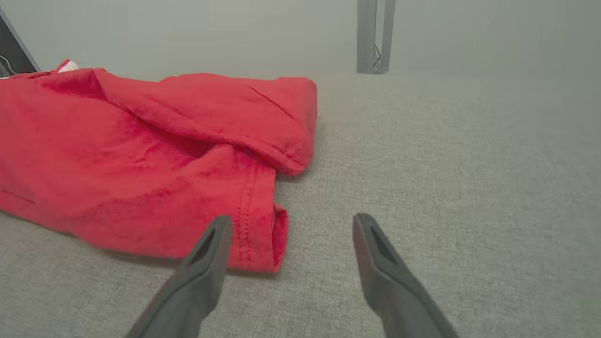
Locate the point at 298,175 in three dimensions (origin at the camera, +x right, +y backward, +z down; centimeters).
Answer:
(-0.1, -21.6, 0.4)

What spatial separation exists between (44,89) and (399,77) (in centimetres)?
34.5

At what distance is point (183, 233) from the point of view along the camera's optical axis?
0.155m

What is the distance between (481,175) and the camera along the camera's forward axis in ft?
0.677

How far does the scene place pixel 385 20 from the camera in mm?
580

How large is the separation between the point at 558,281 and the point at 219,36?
27.51 inches

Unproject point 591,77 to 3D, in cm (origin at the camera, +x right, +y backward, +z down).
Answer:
(53.1, -54.8, -16.7)

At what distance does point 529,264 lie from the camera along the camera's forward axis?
15.5 centimetres

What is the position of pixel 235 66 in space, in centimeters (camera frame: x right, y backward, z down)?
(-15.3, -70.8, -24.3)

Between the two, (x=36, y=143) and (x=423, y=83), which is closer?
(x=36, y=143)

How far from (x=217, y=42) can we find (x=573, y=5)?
0.662 m

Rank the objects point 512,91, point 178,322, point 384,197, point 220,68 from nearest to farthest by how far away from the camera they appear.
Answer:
point 178,322 → point 384,197 → point 512,91 → point 220,68

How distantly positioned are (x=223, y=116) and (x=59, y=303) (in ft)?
0.480

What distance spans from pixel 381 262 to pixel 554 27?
2.161 feet

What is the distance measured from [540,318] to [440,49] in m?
0.568

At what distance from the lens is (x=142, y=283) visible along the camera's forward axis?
6.42 inches

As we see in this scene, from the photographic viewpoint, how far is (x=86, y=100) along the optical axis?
236 millimetres

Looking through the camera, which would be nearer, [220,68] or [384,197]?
[384,197]

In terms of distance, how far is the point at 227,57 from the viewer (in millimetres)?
698

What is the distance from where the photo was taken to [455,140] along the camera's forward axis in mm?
238

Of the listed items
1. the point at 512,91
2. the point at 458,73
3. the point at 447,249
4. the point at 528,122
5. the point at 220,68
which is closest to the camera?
the point at 447,249

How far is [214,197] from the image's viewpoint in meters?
0.155

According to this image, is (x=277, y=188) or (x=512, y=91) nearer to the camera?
(x=277, y=188)
